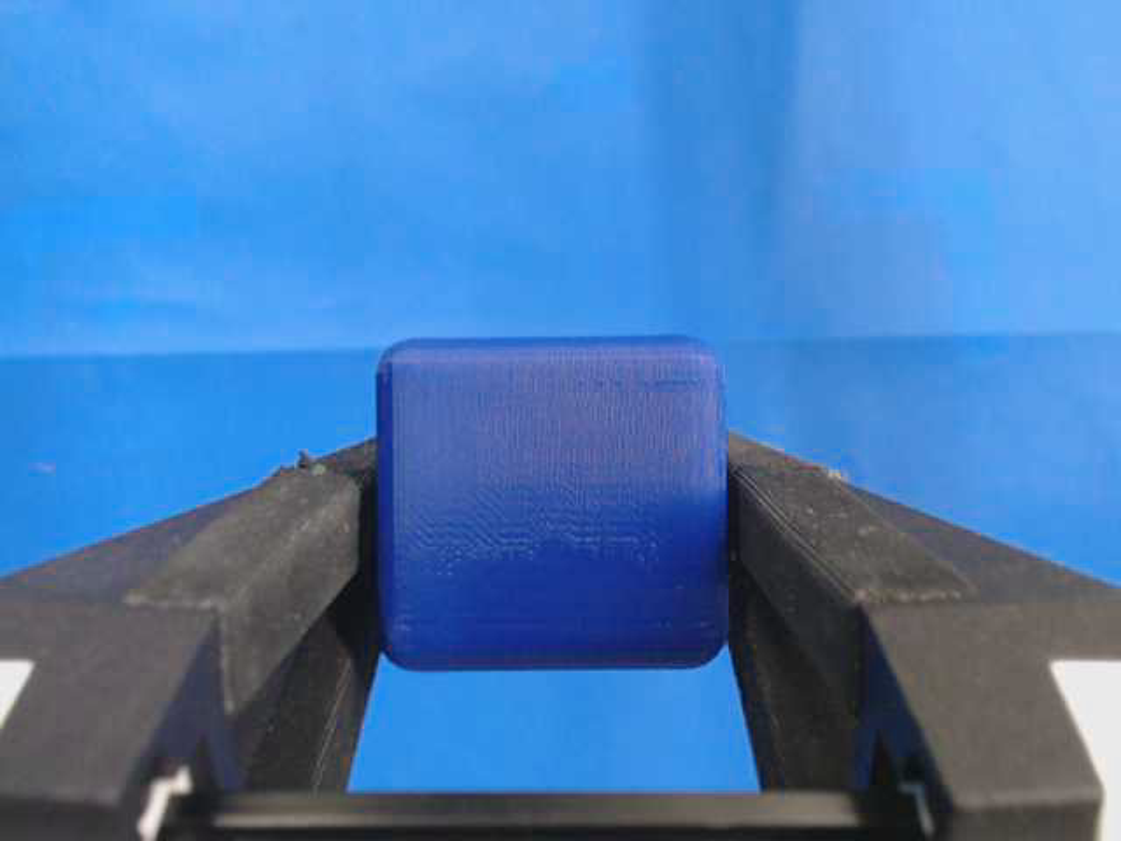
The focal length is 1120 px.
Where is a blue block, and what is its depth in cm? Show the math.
Position in the image: (554, 486)
Edge pixels: (379, 503), (726, 503)
Size in pixels = 726 - 379 = 347 px
Actual size ~ 4.2 cm
Distance = focal length * actual size / size in pixels = 1120 * 4.2 / 347 = 13.6 cm
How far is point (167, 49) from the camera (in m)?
0.40
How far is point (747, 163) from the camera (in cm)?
40.0
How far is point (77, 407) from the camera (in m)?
0.38
